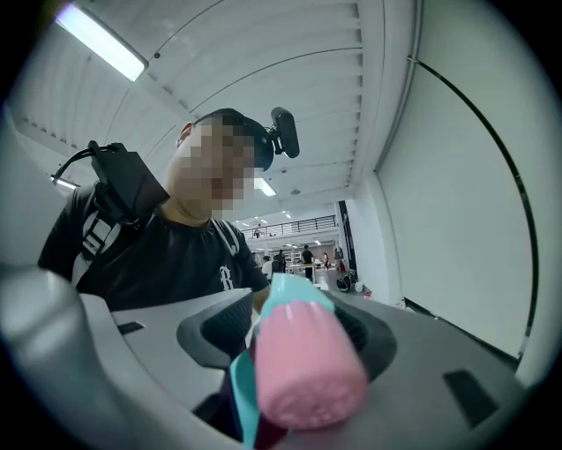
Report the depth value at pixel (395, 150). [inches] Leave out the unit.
45.5
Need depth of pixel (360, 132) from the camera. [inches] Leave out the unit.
56.8
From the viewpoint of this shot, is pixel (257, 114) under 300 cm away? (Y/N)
Y.
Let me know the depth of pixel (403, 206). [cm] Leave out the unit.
128.1
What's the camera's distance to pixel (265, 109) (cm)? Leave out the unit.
122.9
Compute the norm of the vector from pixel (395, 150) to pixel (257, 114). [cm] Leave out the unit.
169.7
